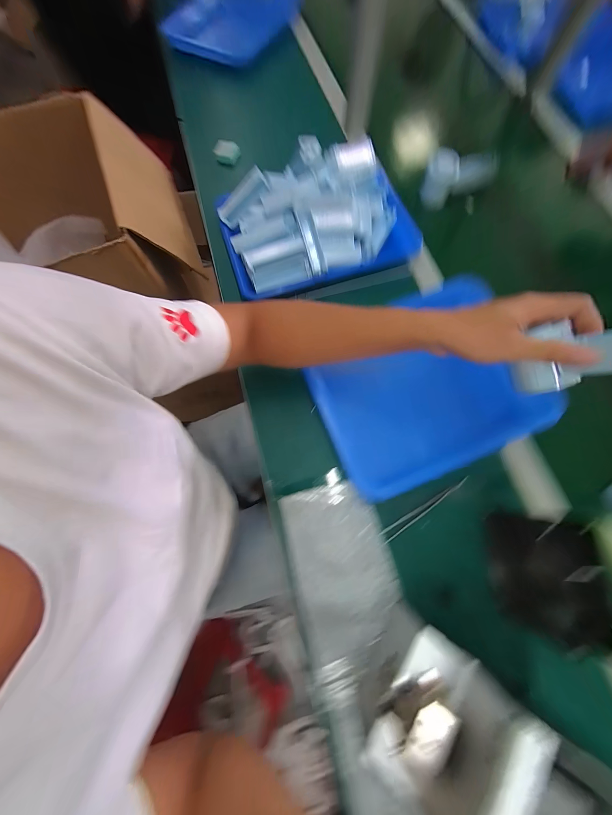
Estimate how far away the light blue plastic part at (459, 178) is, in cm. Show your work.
Edges: (423, 177), (495, 176)
Real span parallel to the image plane ≈ 13.9 cm
Apparent span = √((495 − 423)² + (177 − 176)²) = 72 px
Focal length ≈ 270 px
Distance from the camera = focal length × real span ÷ apparent span = 270 × 13.9 ÷ 72 = 52.1 cm
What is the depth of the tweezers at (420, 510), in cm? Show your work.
Edges: (383, 536), (468, 479)
Real span parallel to the image plane ≈ 14.0 cm
Apparent span = √((468 − 383)² + (536 − 479)²) = 102 px
Distance from the camera = focal length × real span ÷ apparent span = 270 × 14.0 ÷ 102 = 37.1 cm
